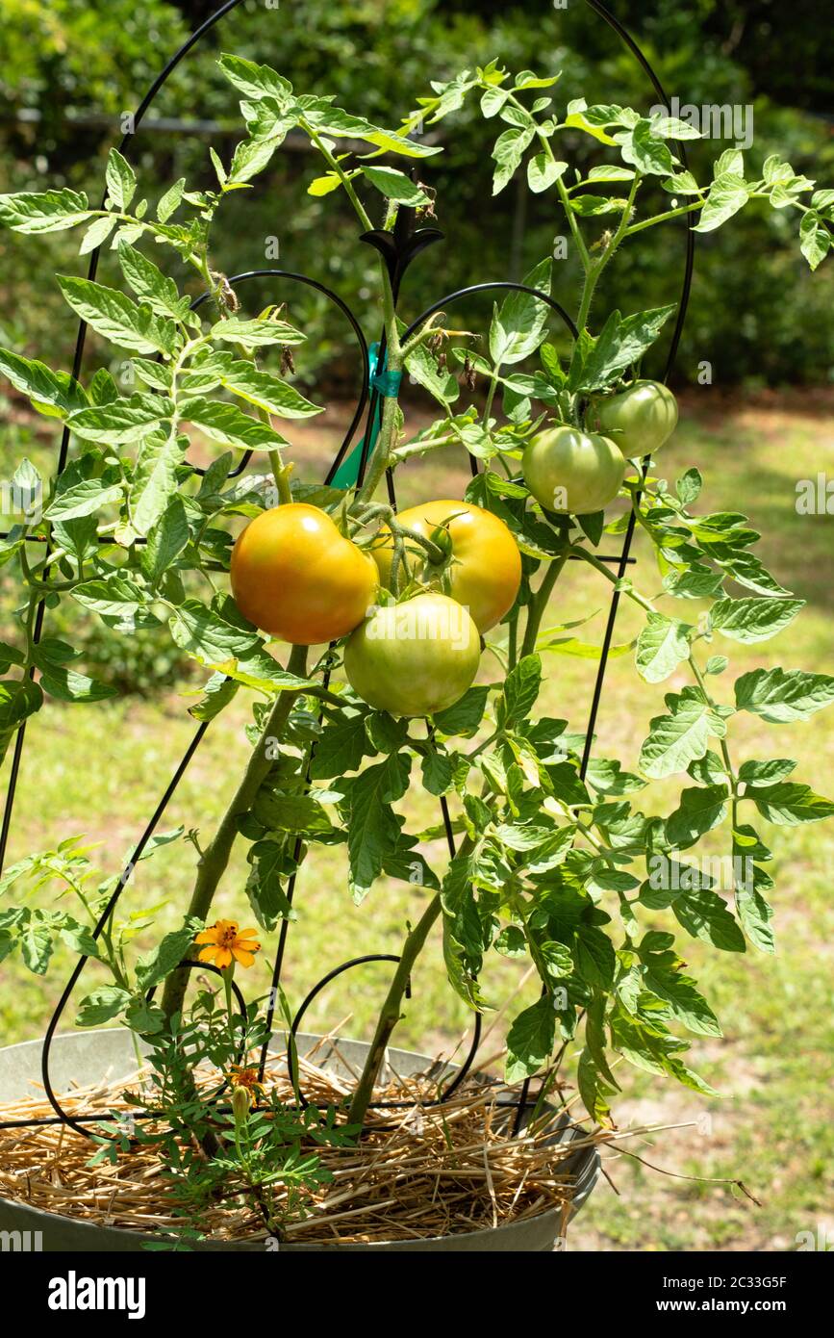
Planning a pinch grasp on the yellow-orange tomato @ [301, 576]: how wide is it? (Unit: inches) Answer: 3 in, roughly.
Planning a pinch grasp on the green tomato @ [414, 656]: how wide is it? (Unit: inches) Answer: 3 in, roughly.
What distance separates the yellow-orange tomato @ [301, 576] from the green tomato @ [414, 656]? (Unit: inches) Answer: roughly 3 in
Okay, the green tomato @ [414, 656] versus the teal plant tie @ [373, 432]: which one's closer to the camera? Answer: Looks like the green tomato.
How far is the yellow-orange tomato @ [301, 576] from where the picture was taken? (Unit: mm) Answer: Its depth is about 974 mm.
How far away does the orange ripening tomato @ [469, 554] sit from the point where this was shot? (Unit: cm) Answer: Maybe 103 cm.
